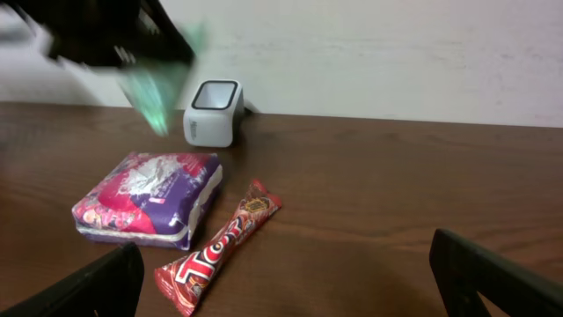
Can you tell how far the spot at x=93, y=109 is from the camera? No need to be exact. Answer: 68 centimetres
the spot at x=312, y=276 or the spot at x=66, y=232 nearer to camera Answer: The spot at x=312, y=276
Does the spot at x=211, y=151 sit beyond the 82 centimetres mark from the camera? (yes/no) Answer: No
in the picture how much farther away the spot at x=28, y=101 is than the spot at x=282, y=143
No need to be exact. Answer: 23 centimetres
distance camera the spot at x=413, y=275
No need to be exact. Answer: 27 centimetres
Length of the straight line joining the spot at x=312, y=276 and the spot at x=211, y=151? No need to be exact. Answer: 29 centimetres
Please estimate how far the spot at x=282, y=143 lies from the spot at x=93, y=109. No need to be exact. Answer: 49 centimetres
